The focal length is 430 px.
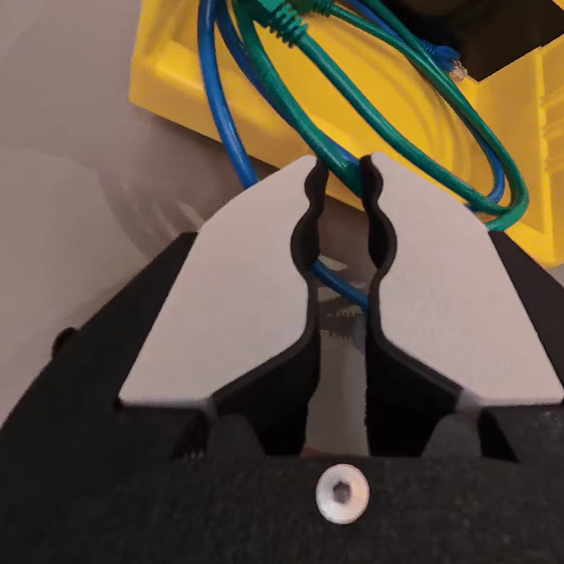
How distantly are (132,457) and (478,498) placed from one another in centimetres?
4.3

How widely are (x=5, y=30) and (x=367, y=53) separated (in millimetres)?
176

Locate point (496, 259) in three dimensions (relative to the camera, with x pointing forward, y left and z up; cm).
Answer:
(8.2, -4.3, 0.5)

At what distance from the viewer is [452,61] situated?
252 mm

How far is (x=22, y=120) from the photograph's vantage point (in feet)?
0.55

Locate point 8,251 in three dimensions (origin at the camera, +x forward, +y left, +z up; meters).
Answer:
(0.162, 0.089, 0.013)

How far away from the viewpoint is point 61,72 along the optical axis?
0.575 feet

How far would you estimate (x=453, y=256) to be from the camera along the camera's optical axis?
0.276 ft

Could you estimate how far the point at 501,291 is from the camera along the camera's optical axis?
76 millimetres

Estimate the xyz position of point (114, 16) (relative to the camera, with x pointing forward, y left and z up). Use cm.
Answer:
(18.6, 7.3, 11.9)

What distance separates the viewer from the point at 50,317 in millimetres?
164

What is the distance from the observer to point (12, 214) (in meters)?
0.16

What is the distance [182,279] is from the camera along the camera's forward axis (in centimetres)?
8.8

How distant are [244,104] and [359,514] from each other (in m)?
0.13

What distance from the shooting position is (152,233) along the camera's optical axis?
0.18 m
